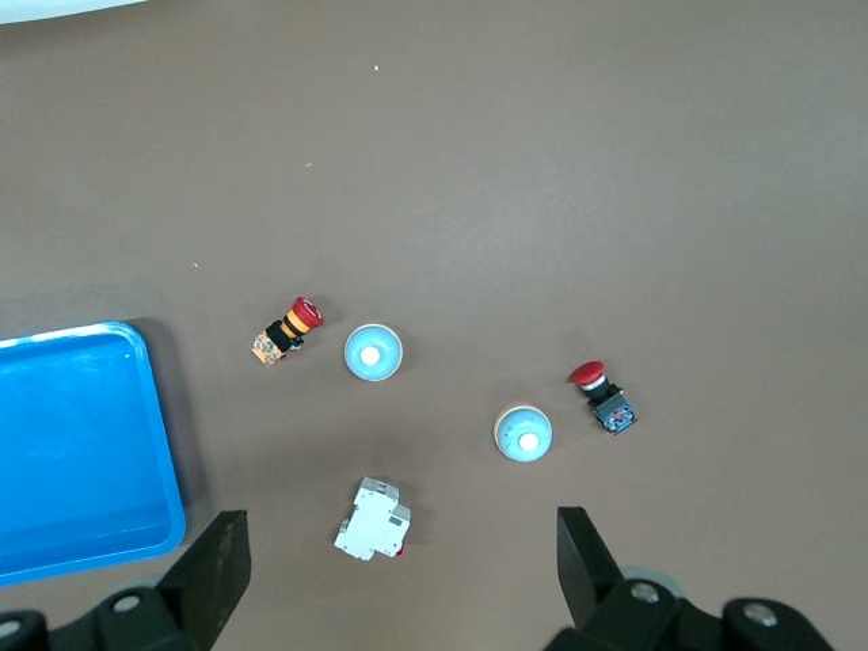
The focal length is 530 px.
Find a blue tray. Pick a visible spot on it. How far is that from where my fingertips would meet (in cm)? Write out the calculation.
Where the fingertips would meet: pixel (402, 518), depth ≈ 16.4 cm
Blue tray: pixel (88, 487), depth ≈ 59.6 cm
Ahead = object depth − fingertip depth = 59.6 − 16.4 = 43.2 cm
Right of the fingertips ≈ -38.9 cm
Down from the fingertips ≈ 12.4 cm
Straight-line distance = √(ahead² + right² + down²) = √(43.2² + (-38.9)² + 12.4²) = 59.4 cm
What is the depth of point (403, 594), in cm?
61.5
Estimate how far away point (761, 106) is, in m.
0.578
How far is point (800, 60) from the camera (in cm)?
57.5
